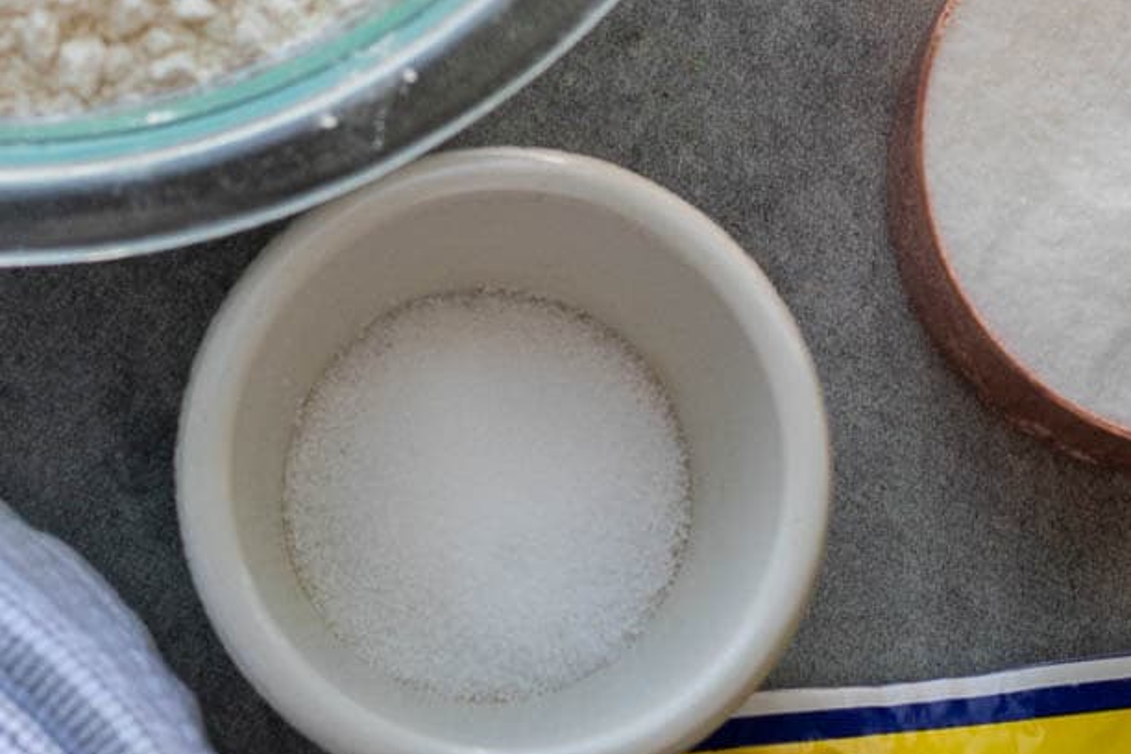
**Question:** Estimate how far from the lens the small white ceramic bowl seen at (618, 291) is.
**Answer:** 37 centimetres

**Question:** Estimate how far from the lens point (503, 377) is.
**Answer:** 37 centimetres

**Question:** Estimate how far from the lens point (126, 488) is.
**Answer:** 38 centimetres

**Question:** Estimate how far from the lens point (6, 385) is.
**Answer:** 38 centimetres

**Question:** Estimate how far from the lens point (340, 470) is.
**Answer:** 37 centimetres

**Question:** In the actual world, point (503, 377) is how far from point (340, 470)?
**Answer:** 2 centimetres

**Question:** how far is the small white ceramic bowl seen at (618, 291) from point (126, 488) in real life
**Answer:** 6 centimetres

